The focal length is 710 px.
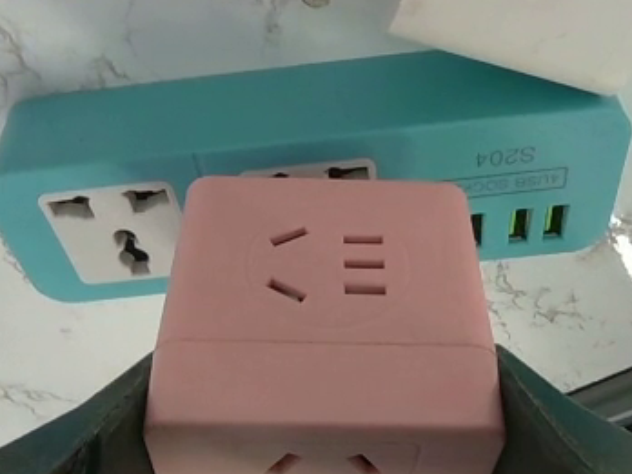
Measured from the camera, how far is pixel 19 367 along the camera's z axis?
0.28m

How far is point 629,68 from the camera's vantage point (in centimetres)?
15.2

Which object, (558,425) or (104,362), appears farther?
(104,362)

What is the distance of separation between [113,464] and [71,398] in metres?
0.22

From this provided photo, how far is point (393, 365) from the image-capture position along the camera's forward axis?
0.381 ft

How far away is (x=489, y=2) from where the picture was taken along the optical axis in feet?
0.46

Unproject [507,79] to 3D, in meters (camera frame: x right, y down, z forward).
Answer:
(0.046, -0.038, 0.172)

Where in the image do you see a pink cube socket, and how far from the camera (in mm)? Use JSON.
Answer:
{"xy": [324, 356], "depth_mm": 117}

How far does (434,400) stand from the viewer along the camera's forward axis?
112 millimetres

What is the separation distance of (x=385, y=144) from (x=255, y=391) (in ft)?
0.25

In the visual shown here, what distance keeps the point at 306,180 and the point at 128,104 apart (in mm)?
63

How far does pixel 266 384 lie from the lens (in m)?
0.11

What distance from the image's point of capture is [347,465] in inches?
4.56

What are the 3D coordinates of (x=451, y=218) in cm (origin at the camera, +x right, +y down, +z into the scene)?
(2.7, -0.4, 14.0)

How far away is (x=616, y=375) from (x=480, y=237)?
0.482 ft

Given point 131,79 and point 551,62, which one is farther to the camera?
point 131,79

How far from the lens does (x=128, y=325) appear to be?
261 millimetres

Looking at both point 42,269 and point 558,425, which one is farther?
point 42,269

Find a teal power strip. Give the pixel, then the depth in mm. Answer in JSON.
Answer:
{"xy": [109, 175], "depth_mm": 172}
